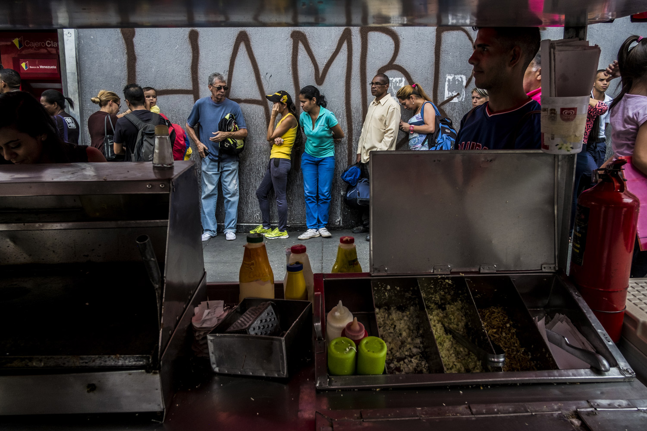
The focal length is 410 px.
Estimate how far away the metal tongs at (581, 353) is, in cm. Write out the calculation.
Endpoints: (546, 335), (609, 367)
Actual size ≈ 20.7 cm
Apparent size = sqrt((609 - 546)^2 + (367 - 335)^2) = 71 px
Distance = focal length * actual size / apparent size = 410 * 20.7 / 71 = 119.5 cm
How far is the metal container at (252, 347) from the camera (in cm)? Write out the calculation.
Endpoints: (206, 336), (304, 336)
Actual size ≈ 28.4 cm
Apparent size = 304 - 206 = 98 px
Distance = focal length * actual size / apparent size = 410 * 28.4 / 98 = 118.8 cm
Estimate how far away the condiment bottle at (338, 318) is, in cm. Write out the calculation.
Endpoints: (351, 312), (327, 339)
Actual size ≈ 11.2 cm
Apparent size = sqrt((351 - 327)^2 + (339 - 312)^2) = 36 px
Distance = focal length * actual size / apparent size = 410 * 11.2 / 36 = 127.6 cm
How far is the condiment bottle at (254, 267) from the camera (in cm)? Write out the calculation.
Endpoints: (255, 233), (257, 297)
Actual size ≈ 23.9 cm
Apparent size = sqrt((257 - 255)^2 + (297 - 233)^2) = 64 px
Distance = focal length * actual size / apparent size = 410 * 23.9 / 64 = 153.1 cm
